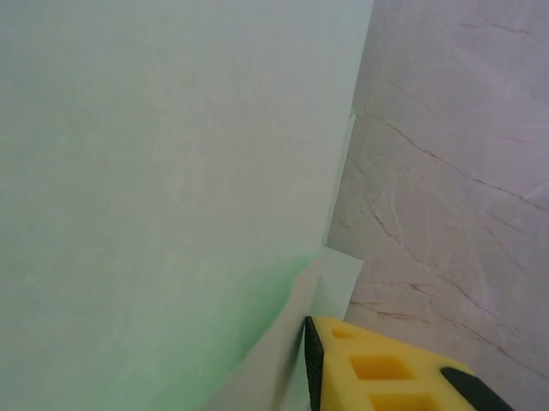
Input: What distance is the surface at (x=371, y=351) from the camera at? No need to be exact.
Output: 3 inches
Input: So how far away from us is the surface at (x=484, y=91) in this picture? No need to be exact.
Output: 3 inches
Input: Give me the range from the camera to the surface at (x=376, y=182). No need to be exact.
Output: 4 inches
Input: For this image, is the surface at (x=518, y=340) less than 2 inches away from the camera? Write 1 for yes and 0 for no.
Output: 0
Input: Work out how far the surface at (x=376, y=182) is from the surface at (x=371, y=351). No need to be exact.
Output: 2 inches
Input: Range to the surface at (x=378, y=77)? No need to be exact.
Output: 4 inches
Input: What distance separates the surface at (x=299, y=339) from the camera? No need to be exact.
Output: 4 inches
Input: Looking at this photo, what's the depth of the surface at (x=289, y=385)? No need to be exact.
Output: 4 inches
